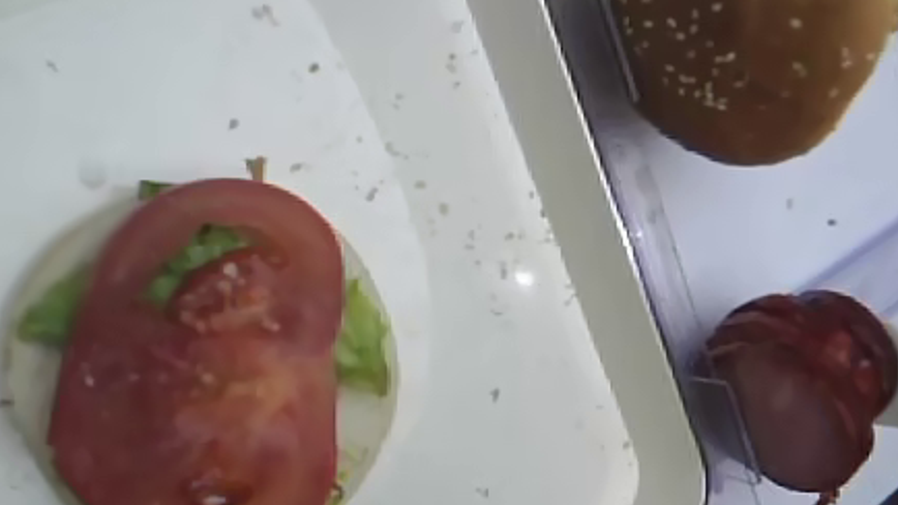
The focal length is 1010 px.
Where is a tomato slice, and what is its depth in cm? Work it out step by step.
Pixel: (193, 402)
Edge pixels: (63, 364), (334, 375)
Apparent size = √((334 − 63)² + (375 − 364)²) = 271 px
True size ≈ 6.0 cm
Depth = focal length × true size ÷ apparent size = 1010 × 6.0 ÷ 271 = 22.4 cm
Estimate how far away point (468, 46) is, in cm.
29.6
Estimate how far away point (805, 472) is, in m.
0.317
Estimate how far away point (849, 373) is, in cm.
31.4
